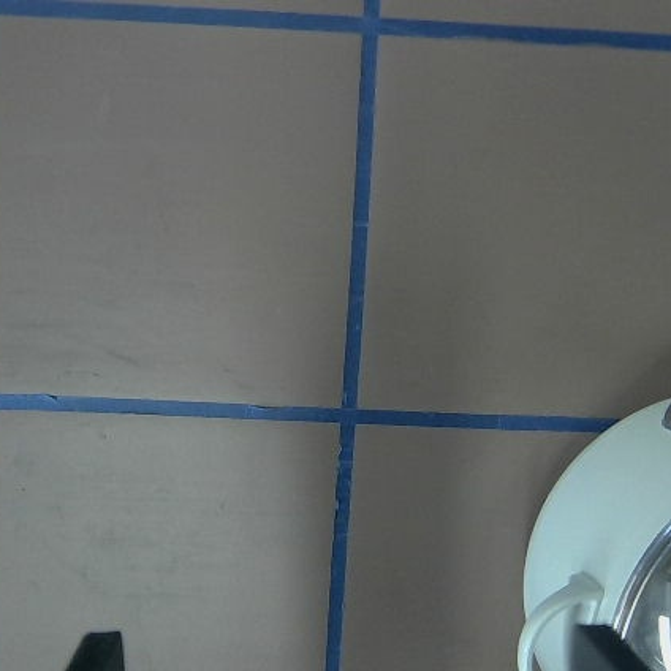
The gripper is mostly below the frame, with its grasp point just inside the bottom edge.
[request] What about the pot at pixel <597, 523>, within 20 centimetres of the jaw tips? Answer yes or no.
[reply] no
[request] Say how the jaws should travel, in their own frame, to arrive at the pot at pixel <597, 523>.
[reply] right: 15.9 centimetres; down: 4.5 centimetres; forward: 23.6 centimetres
